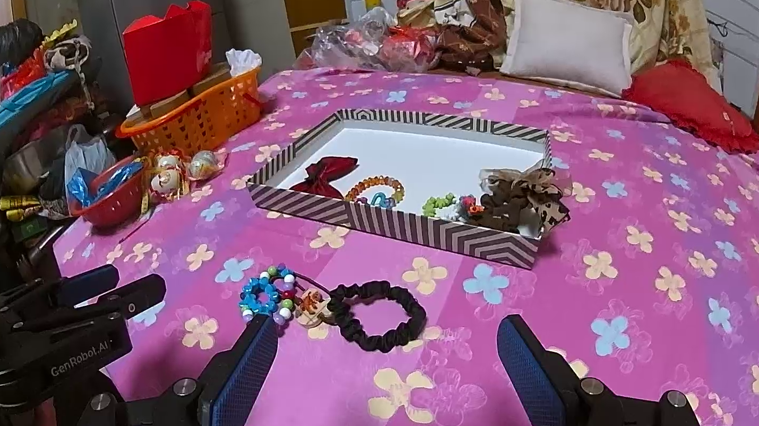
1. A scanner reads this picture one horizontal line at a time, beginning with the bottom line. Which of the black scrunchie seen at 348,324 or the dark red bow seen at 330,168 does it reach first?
the black scrunchie
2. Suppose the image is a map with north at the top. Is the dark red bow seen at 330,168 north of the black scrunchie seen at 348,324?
yes
